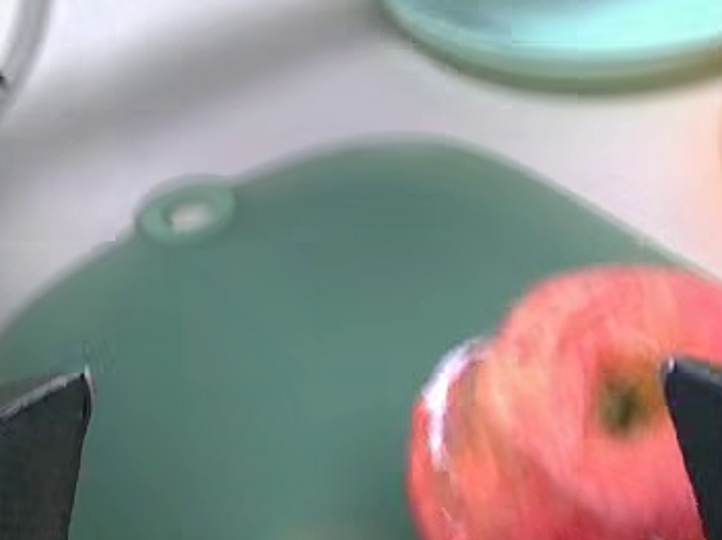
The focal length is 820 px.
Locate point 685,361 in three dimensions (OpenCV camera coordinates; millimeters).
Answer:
(39, 11, 99)

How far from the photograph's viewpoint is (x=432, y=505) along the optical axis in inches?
6.26

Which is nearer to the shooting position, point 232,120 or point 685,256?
point 685,256

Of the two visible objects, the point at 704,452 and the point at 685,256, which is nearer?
the point at 704,452

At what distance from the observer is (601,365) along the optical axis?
155 mm

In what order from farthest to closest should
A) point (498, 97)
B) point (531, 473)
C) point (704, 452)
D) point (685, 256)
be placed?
point (498, 97)
point (685, 256)
point (531, 473)
point (704, 452)

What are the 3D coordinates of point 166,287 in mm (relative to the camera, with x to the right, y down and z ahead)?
(-65, 6, 270)

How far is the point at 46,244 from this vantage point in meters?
0.297

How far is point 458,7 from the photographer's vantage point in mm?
391

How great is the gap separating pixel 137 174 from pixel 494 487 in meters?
0.225

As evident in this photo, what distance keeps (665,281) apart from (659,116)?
176mm

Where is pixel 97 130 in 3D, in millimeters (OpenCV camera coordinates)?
(-114, -60, 351)

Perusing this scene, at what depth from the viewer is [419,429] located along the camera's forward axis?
6.75 inches

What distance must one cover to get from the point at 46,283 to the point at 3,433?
225 mm

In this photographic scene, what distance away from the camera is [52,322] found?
26.3cm

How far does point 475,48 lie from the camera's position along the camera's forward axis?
0.351m

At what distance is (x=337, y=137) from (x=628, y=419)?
0.208 m

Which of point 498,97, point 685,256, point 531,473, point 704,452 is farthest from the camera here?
point 498,97

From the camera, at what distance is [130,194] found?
31.4 cm

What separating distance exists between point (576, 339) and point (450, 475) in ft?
0.116

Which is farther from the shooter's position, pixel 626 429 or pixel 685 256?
pixel 685 256

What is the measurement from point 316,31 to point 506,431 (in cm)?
29.3

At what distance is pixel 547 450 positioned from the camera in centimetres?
14.3
